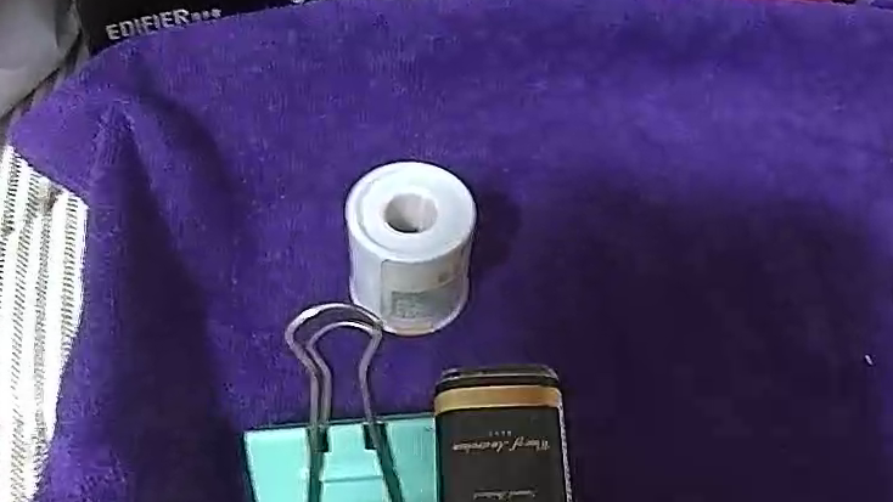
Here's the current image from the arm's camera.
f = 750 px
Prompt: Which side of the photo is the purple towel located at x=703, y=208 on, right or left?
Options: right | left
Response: right

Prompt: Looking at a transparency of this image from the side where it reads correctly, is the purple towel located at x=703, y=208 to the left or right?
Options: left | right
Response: right

